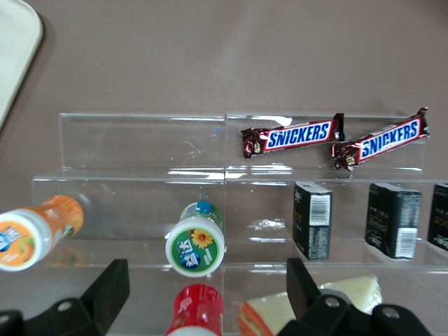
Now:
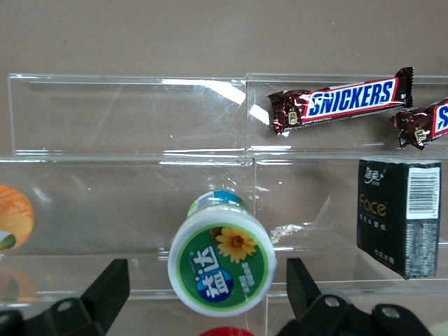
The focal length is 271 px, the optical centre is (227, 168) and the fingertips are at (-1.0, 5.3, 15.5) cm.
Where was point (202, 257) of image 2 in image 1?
[183, 245]
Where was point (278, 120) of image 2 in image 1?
[248, 148]
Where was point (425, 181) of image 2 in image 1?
[320, 203]
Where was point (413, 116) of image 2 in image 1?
[345, 147]
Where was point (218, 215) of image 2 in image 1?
[192, 223]
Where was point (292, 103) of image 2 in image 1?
[257, 137]
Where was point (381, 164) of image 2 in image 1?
[301, 189]
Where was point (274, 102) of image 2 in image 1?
[244, 136]
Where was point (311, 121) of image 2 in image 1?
[270, 150]
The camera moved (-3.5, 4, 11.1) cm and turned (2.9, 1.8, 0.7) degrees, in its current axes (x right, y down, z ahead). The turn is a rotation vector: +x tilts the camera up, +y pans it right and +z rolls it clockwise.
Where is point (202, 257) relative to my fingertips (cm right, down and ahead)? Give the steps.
Same point in image 1: (183, 245)
Lens distortion: small
Without the rotation = (183, 245) rotated by (-2.9, -1.8, -0.7) degrees = (174, 261)
Shift in x = 174 - 202 = -28 px
Pixels from centre = 174 - 227 = -53 px
Depth = (focal length * move right - pixels from centre * move ahead) / shift = (271 * (-3.5) - (-53) * 11.1) / (-28) = (-948.5 - (-588.3)) / (-28) = -360.2 / (-28) = 12.9 cm
Right of the camera = (x - centre x) * depth / focal length = (202 - 227) * 12.9 / 271 = -1.2 cm
Down from the camera = (y - centre y) * depth / focal length = (257 - 168) * 12.9 / 271 = 4.2 cm
Offset = (right, down, depth) - fingertips = (-1.2, 4.2, 12.9) - (-1.0, 5.3, 15.5) = (-0.2, -1.1, -2.6) cm
Would closing now pinch that exact spot? maybe
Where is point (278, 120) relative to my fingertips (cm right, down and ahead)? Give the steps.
Same point in image 1: (248, 148)
Lens distortion: small
Without the rotation = (248, 148) rotated by (-2.9, -1.8, -0.7) degrees = (239, 162)
Shift in y = 162 - 120 = 42 px
Pixels from centre = 162 - 168 = -6 px
Depth = (focal length * move down - pixels from centre * move ahead) / shift = (271 * 4 - (-6) * 11.1) / 42 = (1084 - (-66.6)) / 42 = 1150.6 / 42 = 27.4 cm
Right of the camera ≈ 5.3 cm
Down from the camera ≈ -4.9 cm
Offset = (right, down, depth) - fingertips = (5.3, -4.9, 27.4) - (-1.0, 5.3, 15.5) = (6.3, -10.2, 11.9) cm
Would closing now pinch that exact spot? no
